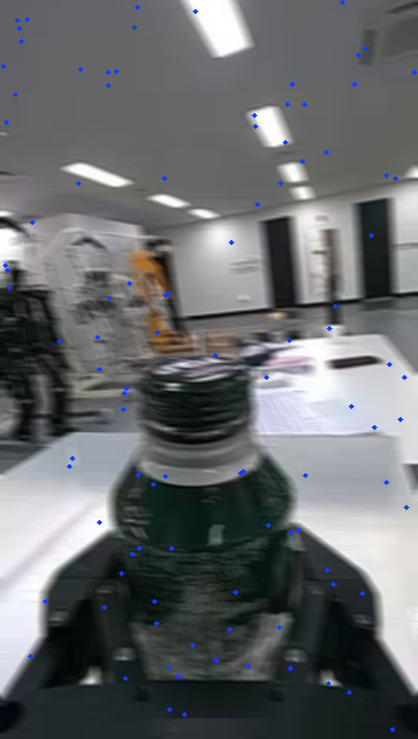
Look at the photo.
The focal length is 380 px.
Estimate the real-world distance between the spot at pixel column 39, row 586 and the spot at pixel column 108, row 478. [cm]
14.0cm.

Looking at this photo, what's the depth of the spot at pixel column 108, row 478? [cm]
44.2cm.

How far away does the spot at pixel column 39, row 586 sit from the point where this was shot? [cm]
31.4cm.

